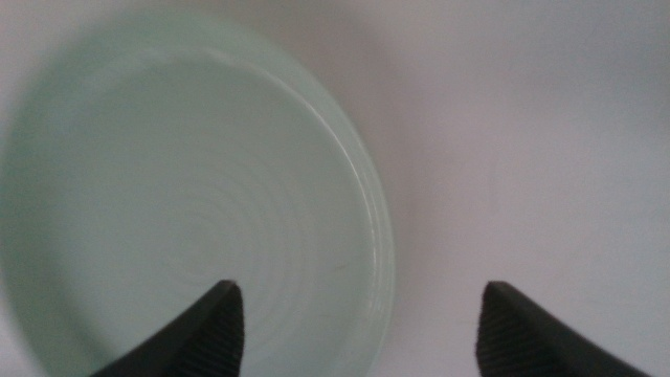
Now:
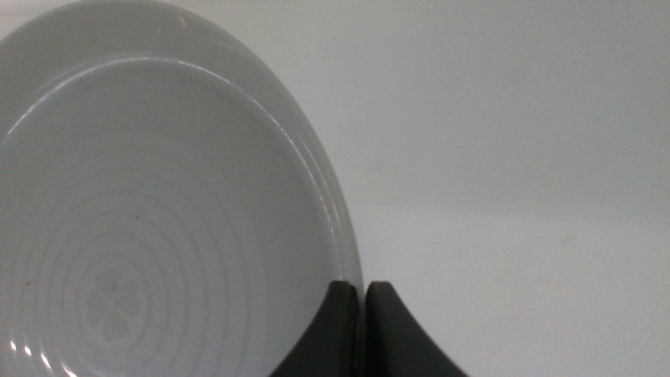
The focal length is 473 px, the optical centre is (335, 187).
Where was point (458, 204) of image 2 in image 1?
[588, 144]
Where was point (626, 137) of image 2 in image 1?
out of view
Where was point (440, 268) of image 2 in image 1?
[549, 246]
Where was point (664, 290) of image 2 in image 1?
out of view
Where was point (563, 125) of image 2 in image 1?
out of view
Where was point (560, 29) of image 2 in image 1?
out of view
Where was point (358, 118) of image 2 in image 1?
out of view
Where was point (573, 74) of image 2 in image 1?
out of view
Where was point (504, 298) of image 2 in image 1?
[648, 301]
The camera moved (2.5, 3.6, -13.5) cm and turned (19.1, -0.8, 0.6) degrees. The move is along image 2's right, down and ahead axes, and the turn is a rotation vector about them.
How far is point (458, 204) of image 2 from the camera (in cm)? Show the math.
In image 1: (588, 144)
Lens distortion: small
Without the rotation = (588, 144) rotated by (-19.1, 0.8, -0.6) degrees = (603, 302)
Parallax in x = 603 - 458 = 145 px
Pixels from centre = 603 - 335 = 268 px
Depth = (focal length * move right - pixels from centre * move ahead) / parallax = (473 * 2.5 - 268 * (-13.5)) / 145 = (1182.5 - (-3618)) / 145 = 4800.5 / 145 = 33.1 cm
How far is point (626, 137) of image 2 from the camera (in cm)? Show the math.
In image 1: out of view, so can't triangulate
Estimated depth: about 31.8 cm
